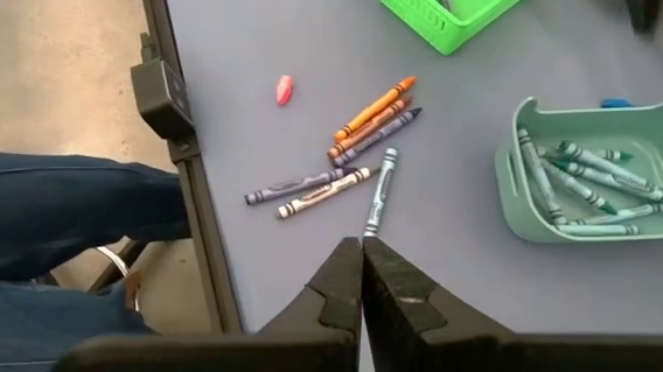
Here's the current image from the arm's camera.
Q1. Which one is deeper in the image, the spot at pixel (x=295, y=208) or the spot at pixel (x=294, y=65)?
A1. the spot at pixel (x=294, y=65)

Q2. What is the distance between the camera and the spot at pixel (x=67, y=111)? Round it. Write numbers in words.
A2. one hundred twenty-seven centimetres

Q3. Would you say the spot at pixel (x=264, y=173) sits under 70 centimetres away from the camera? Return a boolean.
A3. true

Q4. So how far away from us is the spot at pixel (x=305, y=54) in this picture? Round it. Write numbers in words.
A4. thirty-five centimetres

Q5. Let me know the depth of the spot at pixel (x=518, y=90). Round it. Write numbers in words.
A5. thirty-four centimetres

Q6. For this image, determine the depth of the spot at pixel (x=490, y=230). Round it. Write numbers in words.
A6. twenty-nine centimetres

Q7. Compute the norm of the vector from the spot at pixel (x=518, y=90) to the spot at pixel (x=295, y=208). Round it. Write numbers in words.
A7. twenty-two centimetres

